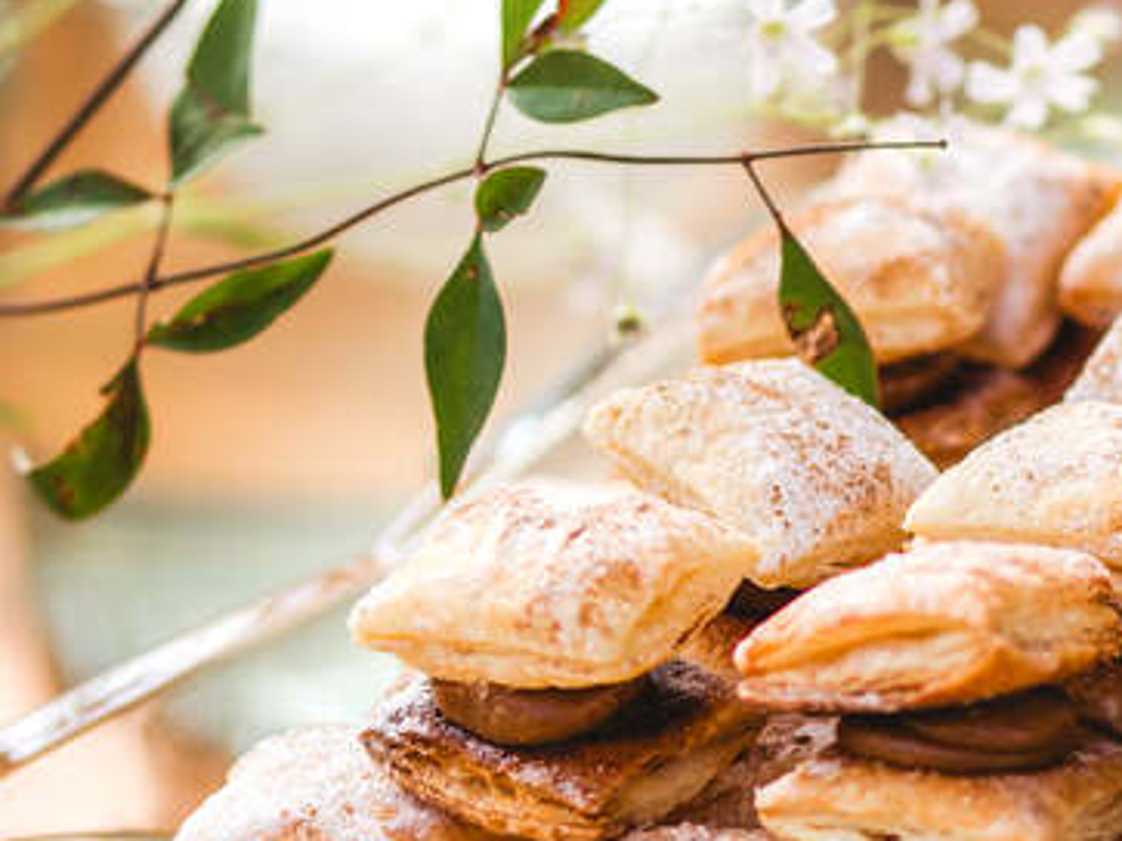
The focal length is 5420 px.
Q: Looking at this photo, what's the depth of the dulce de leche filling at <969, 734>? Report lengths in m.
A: 0.596 m
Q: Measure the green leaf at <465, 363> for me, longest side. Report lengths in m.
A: 0.031 m
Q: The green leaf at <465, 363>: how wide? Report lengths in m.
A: 0.010 m
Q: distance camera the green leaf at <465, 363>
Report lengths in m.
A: 0.648 m
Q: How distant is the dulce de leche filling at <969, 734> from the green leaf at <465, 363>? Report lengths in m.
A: 0.091 m
